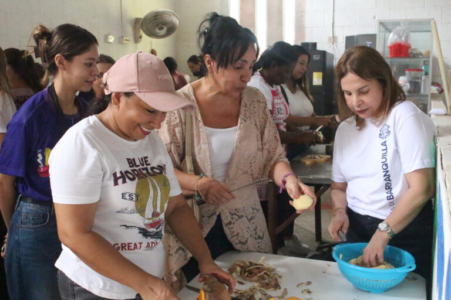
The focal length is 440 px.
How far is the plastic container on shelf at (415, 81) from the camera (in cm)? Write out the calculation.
Edge pixels: (414, 68), (414, 93)
Physical size ≈ 29.4 cm
Size in pixels = 93 - 68 = 25 px
Depth = focal length × physical size / size in pixels = 440 × 29.4 / 25 = 517.4 cm
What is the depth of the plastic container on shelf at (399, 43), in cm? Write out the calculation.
Edge pixels: (400, 25), (400, 57)
Physical size ≈ 37.2 cm
Size in pixels = 57 - 25 = 32 px
Depth = focal length × physical size / size in pixels = 440 × 37.2 / 32 = 511.5 cm
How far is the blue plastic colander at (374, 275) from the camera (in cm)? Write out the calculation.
Edge pixels: (332, 256), (416, 265)
Physical size ≈ 28.6 cm
Size in pixels = √((416 - 332)² + (265 - 256)²) = 84 px
Depth = focal length × physical size / size in pixels = 440 × 28.6 / 84 = 149.8 cm
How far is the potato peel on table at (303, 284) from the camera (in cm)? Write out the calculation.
Edge pixels: (296, 285), (312, 282)
Physical size ≈ 5.8 cm
Size in pixels = √((312 - 296)² + (285 - 282)²) = 16 px
Depth = focal length × physical size / size in pixels = 440 × 5.8 / 16 = 159.5 cm
